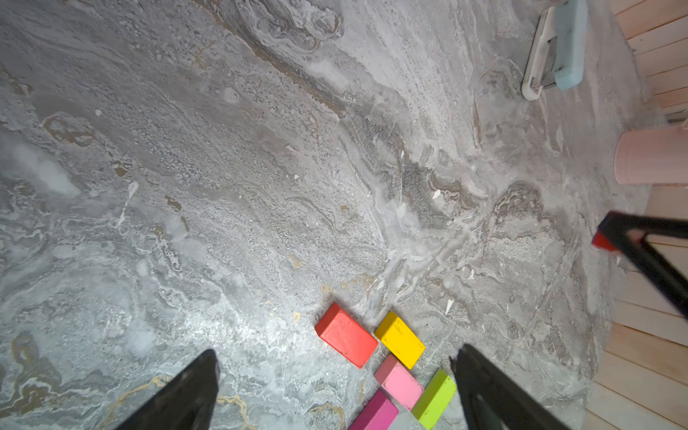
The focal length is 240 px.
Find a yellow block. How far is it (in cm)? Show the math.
Location: (395, 335)
Endpoints: (389, 350), (410, 330)
Span in the image = sqrt((410 - 389)^2 + (350 - 330)^2) = 29 px
Physical span ≈ 2.9 cm
Distance = focal length * physical span / span in the image = 240 * 2.9 / 29 = 24.0 cm
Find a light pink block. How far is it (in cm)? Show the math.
Location: (400, 384)
Endpoints: (389, 393), (409, 373)
Span in the image = sqrt((409 - 389)^2 + (393 - 373)^2) = 28 px
Physical span ≈ 2.9 cm
Distance = focal length * physical span / span in the image = 240 * 2.9 / 28 = 24.9 cm
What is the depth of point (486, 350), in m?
0.336
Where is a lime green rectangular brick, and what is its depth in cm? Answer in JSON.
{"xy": [440, 390], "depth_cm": 28.3}
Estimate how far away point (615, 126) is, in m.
0.419
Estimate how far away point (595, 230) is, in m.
0.435
